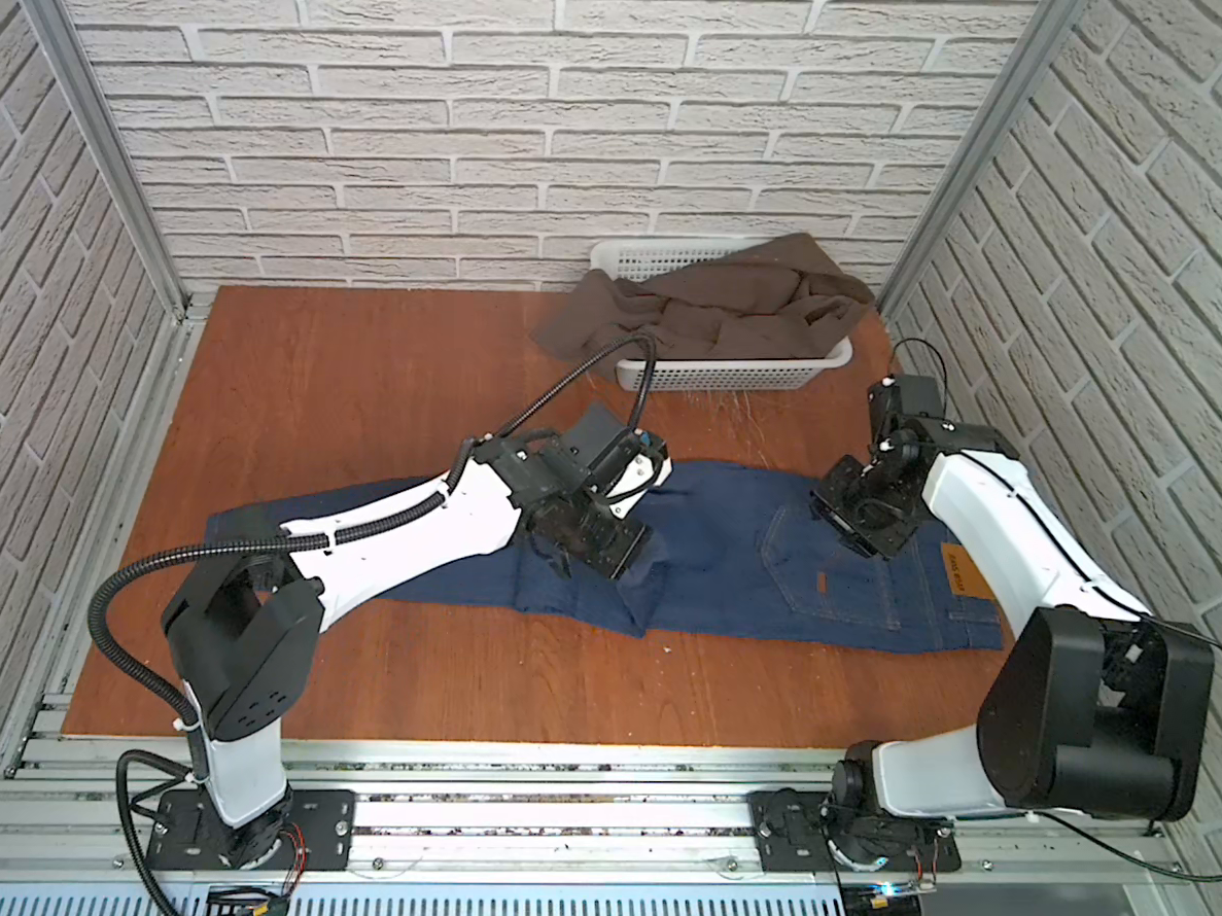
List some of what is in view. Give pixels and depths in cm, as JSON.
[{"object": "brown trousers", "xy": [781, 296], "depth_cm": 115.0}]
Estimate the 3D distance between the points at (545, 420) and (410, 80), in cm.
55.1
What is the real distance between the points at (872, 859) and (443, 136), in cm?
98.2
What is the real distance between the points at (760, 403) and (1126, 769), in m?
0.708
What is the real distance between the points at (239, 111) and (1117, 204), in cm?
107.1
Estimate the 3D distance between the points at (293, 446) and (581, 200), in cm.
56.3
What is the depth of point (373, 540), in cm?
50.3
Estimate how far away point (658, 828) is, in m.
0.770
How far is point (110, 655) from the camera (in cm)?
47.3
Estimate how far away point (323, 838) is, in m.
0.744
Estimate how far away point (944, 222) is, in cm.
112.2
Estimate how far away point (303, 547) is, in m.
0.481
